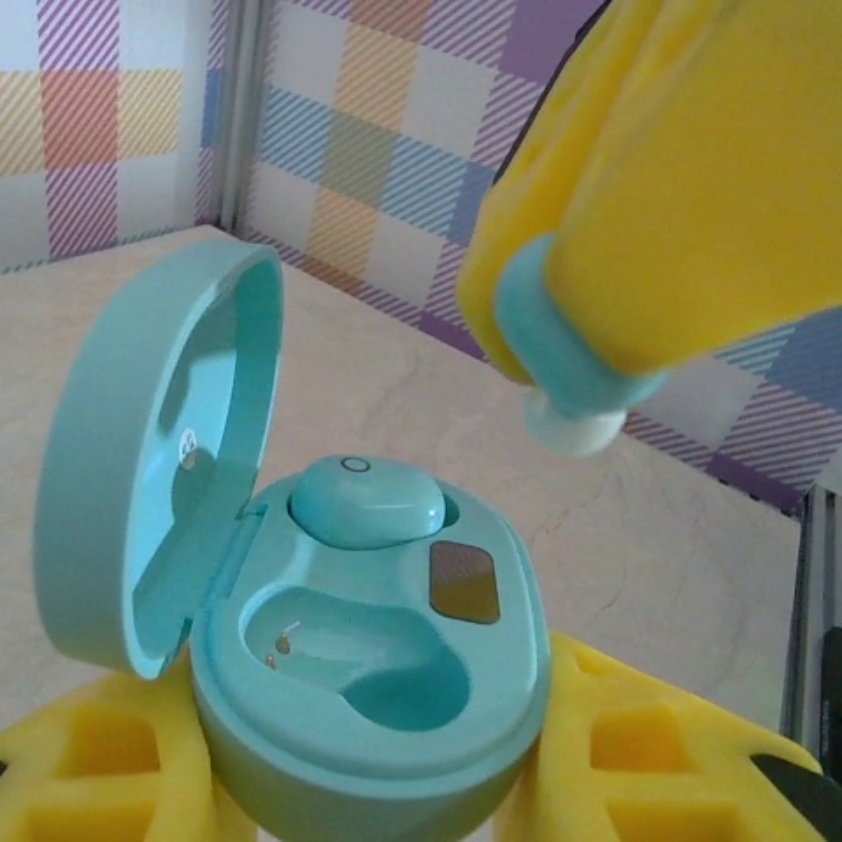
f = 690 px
how far is the lid at (171, 332) from the earbud at (353, 500) in real life
(1) 0.8 in (2) 1.5 in
2
camera to the charging case at (356, 606) distance pls
(1) 3.1 in (2) 5.1 in
1
Guess the length of the earbud at (353, 500).
(1) 0.2 in (2) 0.8 in (3) 0.1 in (4) 0.4 in
2
Checking: how far is the earbud at (353, 500) from my camera right now?
(1) 1.1 in (2) 3.5 in (3) 1.9 in (4) 0.6 in
2
